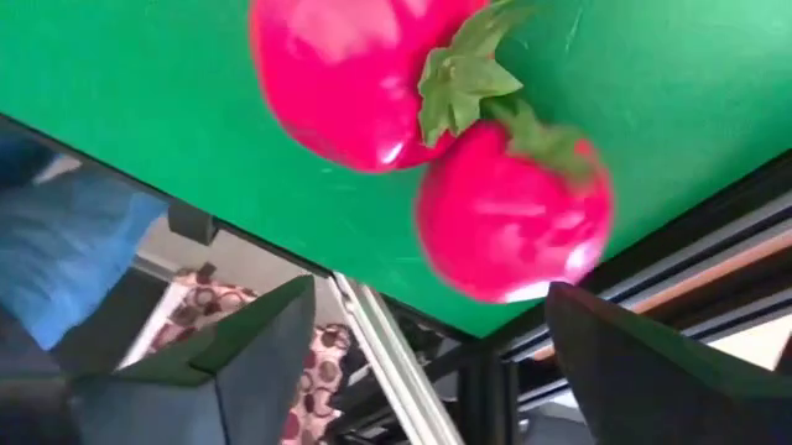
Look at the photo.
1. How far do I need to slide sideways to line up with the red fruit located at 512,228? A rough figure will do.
I'd say 2 centimeters to the right.
